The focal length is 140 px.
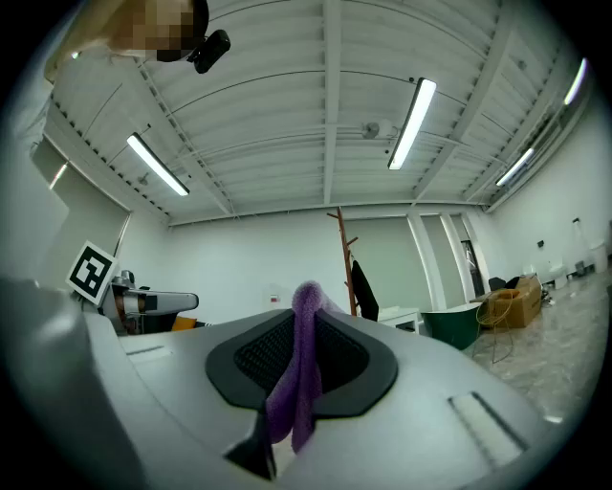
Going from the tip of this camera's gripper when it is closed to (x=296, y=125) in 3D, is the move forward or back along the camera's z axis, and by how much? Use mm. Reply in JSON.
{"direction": "forward", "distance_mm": 1297}

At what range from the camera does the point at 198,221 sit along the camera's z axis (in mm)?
2824

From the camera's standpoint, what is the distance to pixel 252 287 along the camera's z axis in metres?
2.199

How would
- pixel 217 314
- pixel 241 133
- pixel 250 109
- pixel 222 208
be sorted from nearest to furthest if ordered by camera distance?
pixel 250 109 < pixel 241 133 < pixel 217 314 < pixel 222 208

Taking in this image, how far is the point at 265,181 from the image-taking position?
218.0 cm

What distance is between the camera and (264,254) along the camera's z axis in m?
2.424

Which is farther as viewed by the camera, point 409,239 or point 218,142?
point 409,239

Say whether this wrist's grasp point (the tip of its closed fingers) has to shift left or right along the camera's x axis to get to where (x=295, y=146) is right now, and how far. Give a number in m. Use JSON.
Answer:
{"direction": "left", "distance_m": 0.131}

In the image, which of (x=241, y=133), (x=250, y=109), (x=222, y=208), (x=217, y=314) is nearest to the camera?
(x=250, y=109)

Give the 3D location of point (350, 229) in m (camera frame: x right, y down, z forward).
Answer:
(0.810, -0.186, 2.607)

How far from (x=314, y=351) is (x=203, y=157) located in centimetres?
241.9

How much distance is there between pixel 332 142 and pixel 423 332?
9.496ft

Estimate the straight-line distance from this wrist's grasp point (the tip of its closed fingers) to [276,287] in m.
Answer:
2.063

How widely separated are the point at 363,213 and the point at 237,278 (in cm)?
257.8

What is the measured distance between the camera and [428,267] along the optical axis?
2119 mm

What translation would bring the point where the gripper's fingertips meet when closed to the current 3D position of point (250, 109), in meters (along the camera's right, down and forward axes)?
(-0.595, -1.430, 1.059)

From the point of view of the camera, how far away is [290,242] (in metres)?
2.483

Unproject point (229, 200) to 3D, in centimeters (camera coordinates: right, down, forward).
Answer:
(-145.9, -73.6, 250.7)

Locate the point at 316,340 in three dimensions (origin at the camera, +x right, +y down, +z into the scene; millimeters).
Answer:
(7, 72, 91)

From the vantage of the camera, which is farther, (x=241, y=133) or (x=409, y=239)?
(x=409, y=239)

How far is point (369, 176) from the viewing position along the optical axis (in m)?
2.163

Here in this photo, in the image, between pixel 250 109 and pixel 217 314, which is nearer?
pixel 250 109

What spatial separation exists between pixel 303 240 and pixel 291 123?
173.5 cm

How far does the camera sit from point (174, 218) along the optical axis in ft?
9.072

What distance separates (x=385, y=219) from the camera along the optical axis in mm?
2668

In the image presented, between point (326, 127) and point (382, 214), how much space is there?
1.952m

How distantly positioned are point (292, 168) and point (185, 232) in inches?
111.55
